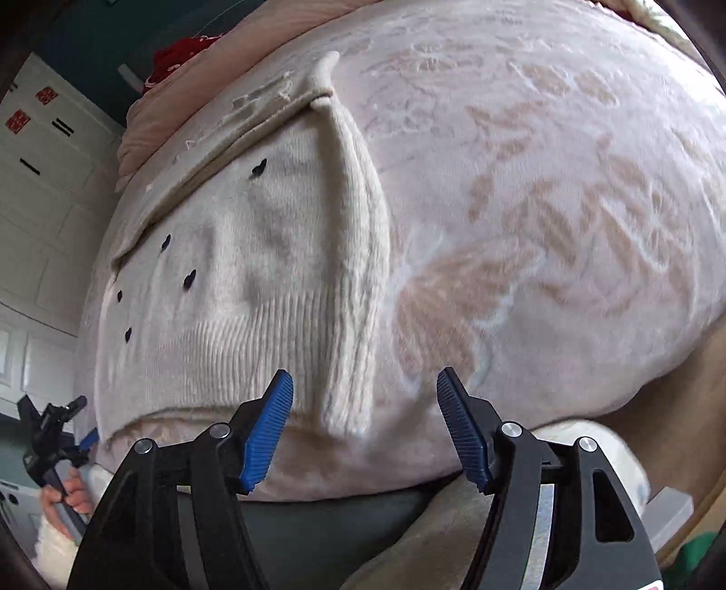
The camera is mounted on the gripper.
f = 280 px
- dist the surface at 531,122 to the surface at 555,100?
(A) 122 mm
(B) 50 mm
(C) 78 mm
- (B) 50 mm
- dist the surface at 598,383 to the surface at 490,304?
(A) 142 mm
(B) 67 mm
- (B) 67 mm
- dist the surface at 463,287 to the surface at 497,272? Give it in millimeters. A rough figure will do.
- 19 mm
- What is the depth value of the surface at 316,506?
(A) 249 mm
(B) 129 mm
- (B) 129 mm
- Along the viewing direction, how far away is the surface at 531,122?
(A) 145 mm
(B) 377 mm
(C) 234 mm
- (A) 145 mm
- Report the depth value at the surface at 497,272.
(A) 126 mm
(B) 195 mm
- (A) 126 mm
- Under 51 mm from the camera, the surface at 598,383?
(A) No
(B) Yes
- (A) No
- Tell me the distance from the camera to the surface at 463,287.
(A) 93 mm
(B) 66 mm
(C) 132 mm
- (C) 132 mm
